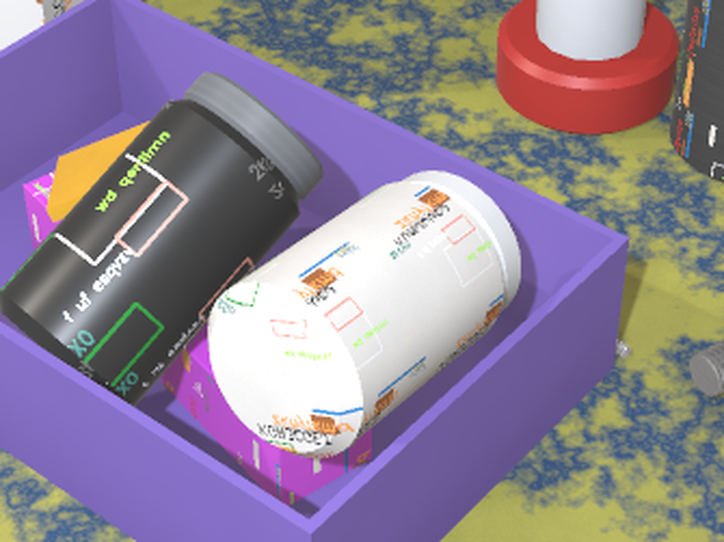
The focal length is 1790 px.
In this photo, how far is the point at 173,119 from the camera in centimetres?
70.4

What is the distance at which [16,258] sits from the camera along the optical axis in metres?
0.833

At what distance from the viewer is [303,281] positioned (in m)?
0.645

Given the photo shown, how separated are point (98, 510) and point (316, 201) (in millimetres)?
202

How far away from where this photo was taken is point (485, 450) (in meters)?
0.707

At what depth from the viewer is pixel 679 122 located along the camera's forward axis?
874mm

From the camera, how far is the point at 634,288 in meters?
0.820

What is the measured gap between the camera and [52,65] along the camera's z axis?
33.83 inches

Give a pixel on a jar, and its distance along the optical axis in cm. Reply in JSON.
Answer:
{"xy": [163, 236], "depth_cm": 68.7}

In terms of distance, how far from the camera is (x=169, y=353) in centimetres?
70.4

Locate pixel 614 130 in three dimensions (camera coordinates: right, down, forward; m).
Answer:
(0.127, -0.070, 0.900)

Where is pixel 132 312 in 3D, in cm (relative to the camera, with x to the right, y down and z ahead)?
(-8.8, 1.6, 68.5)
